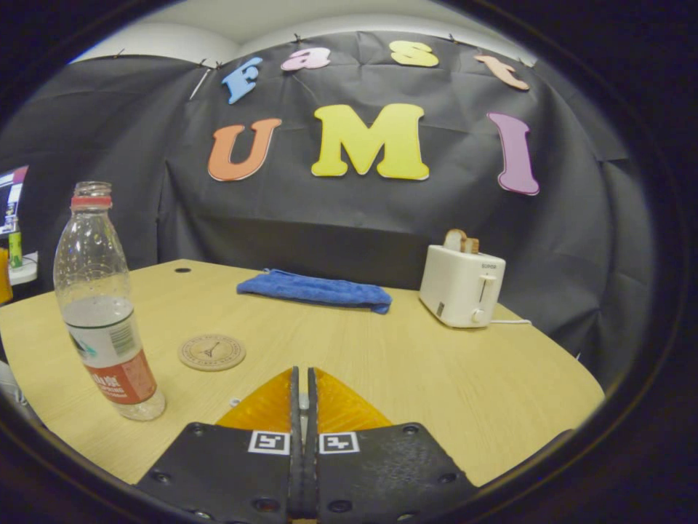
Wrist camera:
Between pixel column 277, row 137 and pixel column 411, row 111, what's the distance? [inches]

19.3 in

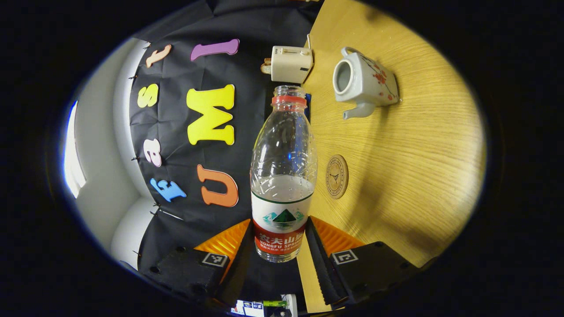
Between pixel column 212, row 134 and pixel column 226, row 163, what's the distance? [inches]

7.4 in

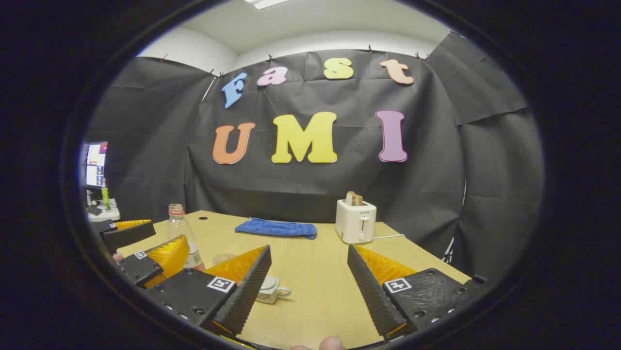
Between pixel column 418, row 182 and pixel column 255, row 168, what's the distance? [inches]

35.4 in

